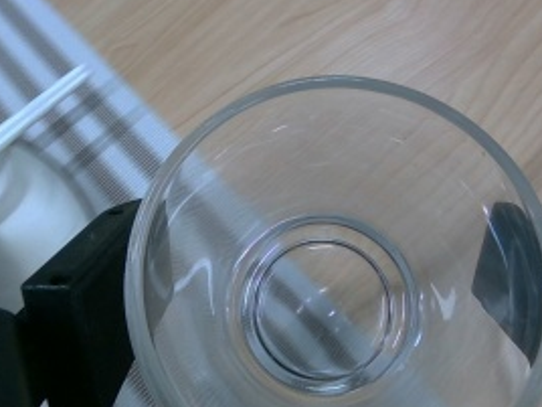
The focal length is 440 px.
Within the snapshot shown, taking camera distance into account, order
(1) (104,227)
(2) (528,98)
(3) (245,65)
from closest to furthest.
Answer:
(1) (104,227) < (2) (528,98) < (3) (245,65)

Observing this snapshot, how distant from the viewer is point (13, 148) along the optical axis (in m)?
0.240

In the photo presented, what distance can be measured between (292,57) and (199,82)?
0.053 m

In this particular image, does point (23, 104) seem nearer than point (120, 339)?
No

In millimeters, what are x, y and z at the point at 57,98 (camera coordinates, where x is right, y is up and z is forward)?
(-122, 60, 256)

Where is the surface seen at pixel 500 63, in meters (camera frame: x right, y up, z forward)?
(0.117, 0.071, 0.220)

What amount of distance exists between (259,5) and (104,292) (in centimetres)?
22.5

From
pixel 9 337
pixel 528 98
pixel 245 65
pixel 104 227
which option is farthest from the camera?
pixel 245 65

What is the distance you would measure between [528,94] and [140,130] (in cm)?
20.1

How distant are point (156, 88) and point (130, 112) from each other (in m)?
0.020

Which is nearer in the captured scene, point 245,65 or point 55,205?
point 55,205

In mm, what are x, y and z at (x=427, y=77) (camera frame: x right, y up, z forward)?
(81, 65, 224)

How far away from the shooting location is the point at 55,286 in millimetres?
66

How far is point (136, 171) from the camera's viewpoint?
0.234 m

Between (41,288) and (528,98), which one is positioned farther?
(528,98)

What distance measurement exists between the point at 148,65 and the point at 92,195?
0.266 ft

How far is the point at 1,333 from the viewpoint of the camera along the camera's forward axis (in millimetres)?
63

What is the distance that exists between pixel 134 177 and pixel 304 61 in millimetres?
110

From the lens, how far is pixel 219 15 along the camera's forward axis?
0.259 metres

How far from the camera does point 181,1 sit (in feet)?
0.875

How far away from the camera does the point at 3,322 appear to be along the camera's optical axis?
0.214 feet

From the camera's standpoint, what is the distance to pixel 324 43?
241 millimetres

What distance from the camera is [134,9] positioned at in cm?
27.0
